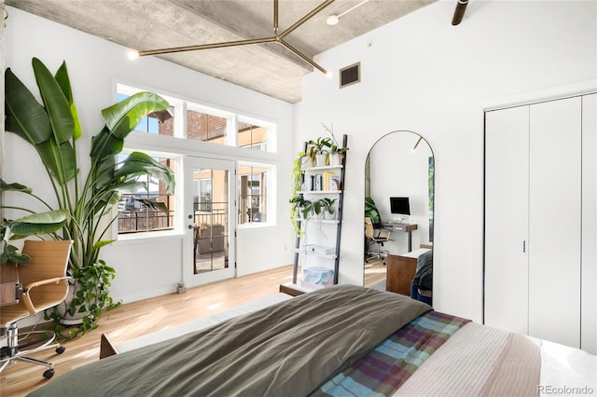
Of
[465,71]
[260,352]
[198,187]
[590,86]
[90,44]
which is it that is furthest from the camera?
[198,187]

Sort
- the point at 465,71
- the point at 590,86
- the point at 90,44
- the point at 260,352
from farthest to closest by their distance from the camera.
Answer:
the point at 90,44, the point at 465,71, the point at 590,86, the point at 260,352

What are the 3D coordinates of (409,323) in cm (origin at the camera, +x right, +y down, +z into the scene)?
(61, 68, 160)

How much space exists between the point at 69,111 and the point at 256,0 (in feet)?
6.72

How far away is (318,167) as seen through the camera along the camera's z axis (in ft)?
12.1

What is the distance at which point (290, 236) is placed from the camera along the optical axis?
5.29 metres

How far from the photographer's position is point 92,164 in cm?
305

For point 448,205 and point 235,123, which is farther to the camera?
point 235,123

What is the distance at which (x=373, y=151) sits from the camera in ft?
10.8

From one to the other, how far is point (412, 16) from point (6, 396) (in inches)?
175

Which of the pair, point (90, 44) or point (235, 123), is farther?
point (235, 123)

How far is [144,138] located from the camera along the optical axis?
11.5ft

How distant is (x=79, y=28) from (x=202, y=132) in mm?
1679

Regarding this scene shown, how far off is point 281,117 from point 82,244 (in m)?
3.43

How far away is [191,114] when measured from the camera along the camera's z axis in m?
4.11

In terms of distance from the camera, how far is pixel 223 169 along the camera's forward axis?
4324 millimetres

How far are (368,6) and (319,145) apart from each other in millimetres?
1513

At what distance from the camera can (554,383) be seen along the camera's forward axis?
1094mm

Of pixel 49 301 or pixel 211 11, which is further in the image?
pixel 211 11

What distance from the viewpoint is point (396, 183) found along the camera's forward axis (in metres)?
3.09

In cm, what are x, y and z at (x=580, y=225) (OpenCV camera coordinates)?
(206, 20, 214)

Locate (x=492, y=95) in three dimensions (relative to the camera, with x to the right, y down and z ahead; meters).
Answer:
(1.65, -0.87, 2.48)

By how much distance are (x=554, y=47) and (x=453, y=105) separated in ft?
2.49
